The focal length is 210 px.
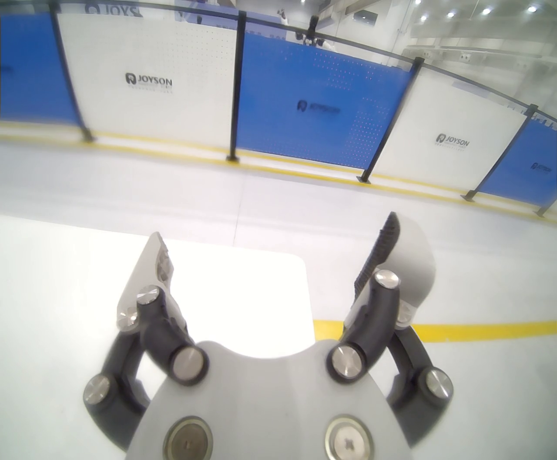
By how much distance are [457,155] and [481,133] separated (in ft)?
0.97

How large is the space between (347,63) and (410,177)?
142.2 cm

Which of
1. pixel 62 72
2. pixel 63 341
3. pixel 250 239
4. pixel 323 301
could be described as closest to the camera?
pixel 63 341

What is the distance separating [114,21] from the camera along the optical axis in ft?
4.81

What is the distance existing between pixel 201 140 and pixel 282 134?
813 mm

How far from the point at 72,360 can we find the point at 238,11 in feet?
7.03

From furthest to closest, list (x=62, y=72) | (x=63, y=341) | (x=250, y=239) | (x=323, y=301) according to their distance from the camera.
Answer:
1. (x=62, y=72)
2. (x=250, y=239)
3. (x=323, y=301)
4. (x=63, y=341)

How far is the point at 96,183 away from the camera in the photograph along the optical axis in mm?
1571

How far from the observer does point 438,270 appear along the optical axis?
143.6 cm

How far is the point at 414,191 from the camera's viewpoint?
2.25 metres

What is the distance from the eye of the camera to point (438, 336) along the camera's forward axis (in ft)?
3.52

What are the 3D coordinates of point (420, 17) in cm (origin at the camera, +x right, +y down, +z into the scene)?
(123.1, -170.5, 156.0)

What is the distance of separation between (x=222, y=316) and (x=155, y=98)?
2190mm

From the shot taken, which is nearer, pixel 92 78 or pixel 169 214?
pixel 169 214

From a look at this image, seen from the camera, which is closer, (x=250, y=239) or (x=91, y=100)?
(x=250, y=239)

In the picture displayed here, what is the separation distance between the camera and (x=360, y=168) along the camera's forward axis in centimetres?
226.9

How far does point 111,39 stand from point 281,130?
1566 millimetres

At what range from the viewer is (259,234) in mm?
1423

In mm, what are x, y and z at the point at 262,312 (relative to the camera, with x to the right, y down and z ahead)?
(-19, 163, 377)

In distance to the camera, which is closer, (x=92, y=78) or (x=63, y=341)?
(x=63, y=341)

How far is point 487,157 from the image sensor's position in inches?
84.91

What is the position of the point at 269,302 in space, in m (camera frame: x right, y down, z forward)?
(-0.007, 0.151, 0.395)

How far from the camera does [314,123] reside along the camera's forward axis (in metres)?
1.97
